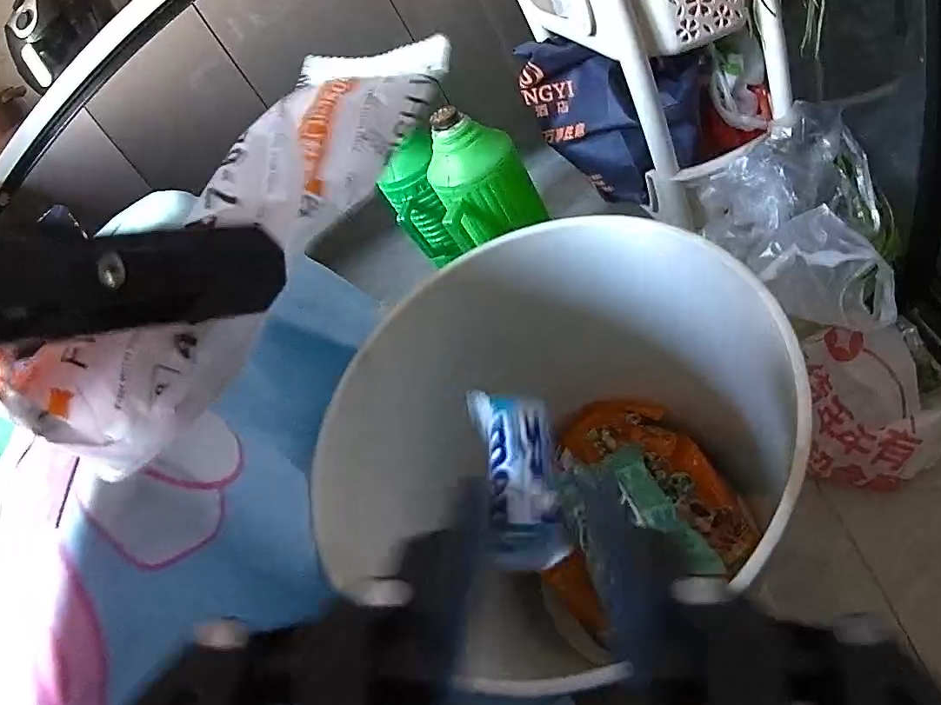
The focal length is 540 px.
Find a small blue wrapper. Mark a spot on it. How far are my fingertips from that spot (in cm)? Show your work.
Where the fingertips would meet: pixel (546, 502), depth ≈ 12.9 cm
Small blue wrapper: pixel (509, 458), depth ≈ 12.2 cm
Ahead = object depth − fingertip depth = 12.2 − 12.9 = -0.7 cm
Right of the fingertips ≈ -0.9 cm
Down from the fingertips ≈ -1.2 cm
Distance = √(ahead² + right² + down²) = √((-0.7)² + (-0.9)² + (-1.2)²) = 1.7 cm
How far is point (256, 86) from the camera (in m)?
0.81
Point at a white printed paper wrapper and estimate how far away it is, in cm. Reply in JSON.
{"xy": [117, 395], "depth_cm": 8.2}
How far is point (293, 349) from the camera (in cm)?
24.1
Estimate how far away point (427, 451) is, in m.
0.28
